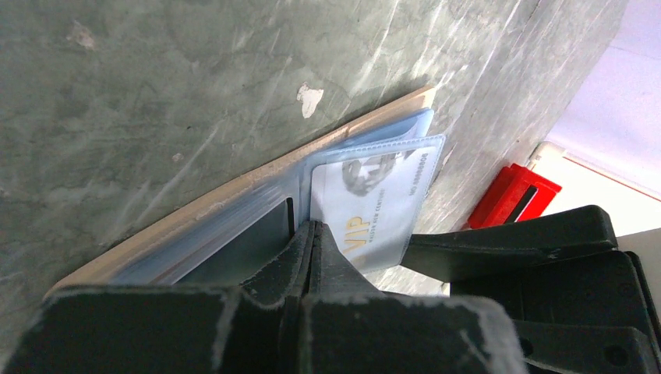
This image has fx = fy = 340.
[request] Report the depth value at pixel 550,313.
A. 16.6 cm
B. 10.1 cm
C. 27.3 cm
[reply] A.
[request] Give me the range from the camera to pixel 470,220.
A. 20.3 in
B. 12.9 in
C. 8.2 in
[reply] A.
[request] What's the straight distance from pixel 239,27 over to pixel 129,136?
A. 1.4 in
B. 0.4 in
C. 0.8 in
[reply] A.
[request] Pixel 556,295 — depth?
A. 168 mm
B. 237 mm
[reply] A.
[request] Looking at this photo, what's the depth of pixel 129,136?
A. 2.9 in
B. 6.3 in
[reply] A.
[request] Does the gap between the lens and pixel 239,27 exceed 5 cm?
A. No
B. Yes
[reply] B.
